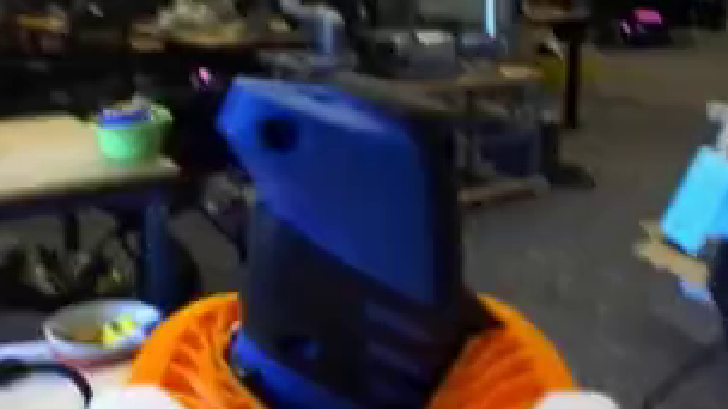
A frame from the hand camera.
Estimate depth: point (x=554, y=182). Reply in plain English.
From where the picture was taken, point (x=554, y=182) is about 4.18 meters away.
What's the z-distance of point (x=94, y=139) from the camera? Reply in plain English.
Point (x=94, y=139) has a depth from the camera of 2.61 meters.
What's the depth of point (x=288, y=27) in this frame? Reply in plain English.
Point (x=288, y=27) is at a depth of 4.23 meters.
